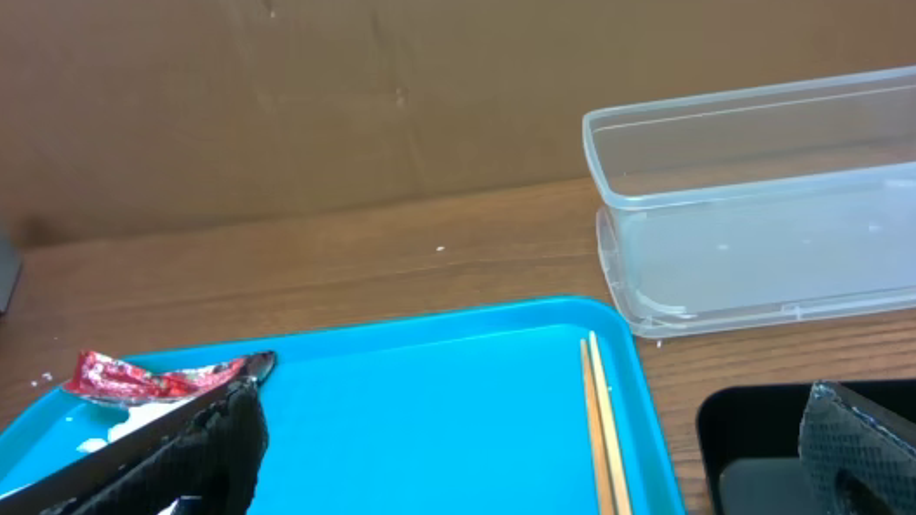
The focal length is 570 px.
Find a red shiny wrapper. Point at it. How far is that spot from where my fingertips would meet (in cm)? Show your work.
Where the fingertips would meet: pixel (529, 410), depth ≈ 9.5 cm
Red shiny wrapper: pixel (108, 380), depth ≈ 36.8 cm
Ahead = object depth - fingertip depth = 36.8 - 9.5 = 27.3 cm
Right of the fingertips ≈ -27.8 cm
Down from the fingertips ≈ 8.2 cm
Distance = √(ahead² + right² + down²) = √(27.3² + (-27.8)² + 8.2²) = 39.8 cm
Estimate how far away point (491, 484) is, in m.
0.29
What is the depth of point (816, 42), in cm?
56.6
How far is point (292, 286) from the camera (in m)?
0.51
